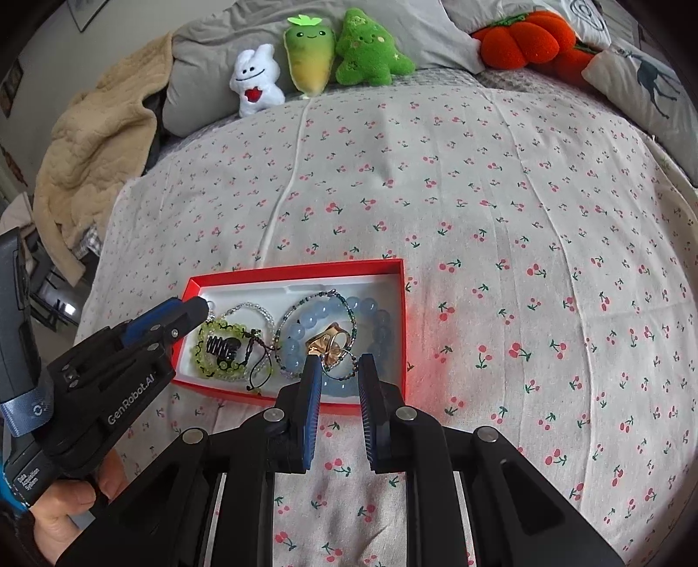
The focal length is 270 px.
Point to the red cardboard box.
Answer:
[398, 305]

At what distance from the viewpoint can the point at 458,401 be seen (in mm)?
159

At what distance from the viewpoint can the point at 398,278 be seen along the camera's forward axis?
176 mm

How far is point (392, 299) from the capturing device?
172 millimetres

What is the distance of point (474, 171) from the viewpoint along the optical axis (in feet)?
0.85

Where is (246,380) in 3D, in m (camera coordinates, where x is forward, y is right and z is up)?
(0.170, -0.066, -0.059)

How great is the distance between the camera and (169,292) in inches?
11.42

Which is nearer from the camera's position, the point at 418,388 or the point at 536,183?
the point at 418,388

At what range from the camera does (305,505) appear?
0.15m

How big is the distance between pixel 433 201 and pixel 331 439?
9.10 inches

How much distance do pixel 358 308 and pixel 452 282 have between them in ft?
0.29

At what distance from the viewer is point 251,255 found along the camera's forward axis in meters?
0.28

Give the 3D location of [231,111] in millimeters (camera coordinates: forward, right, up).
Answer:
(573, -307, 510)

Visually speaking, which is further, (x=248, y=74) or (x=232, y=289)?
(x=248, y=74)

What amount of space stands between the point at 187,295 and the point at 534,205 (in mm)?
349

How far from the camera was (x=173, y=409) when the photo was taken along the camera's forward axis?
0.682 ft

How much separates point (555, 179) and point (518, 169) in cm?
5.2

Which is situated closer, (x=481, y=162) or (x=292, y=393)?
(x=292, y=393)
